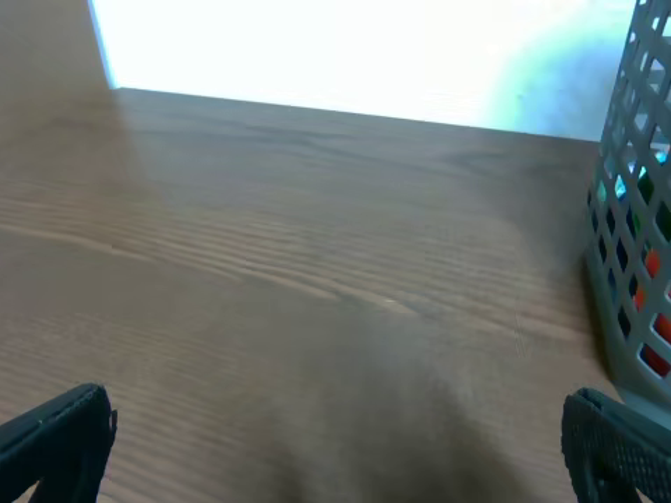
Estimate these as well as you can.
- range to the spot at (x=315, y=327) (mm): 317
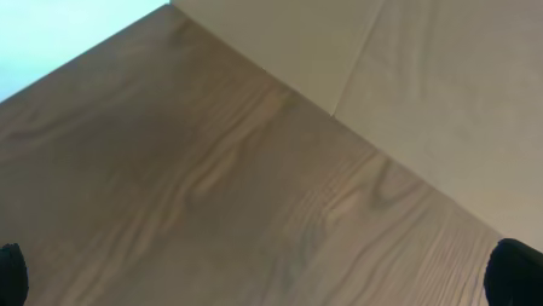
- range to the spot at (x=347, y=96) (mm): 643
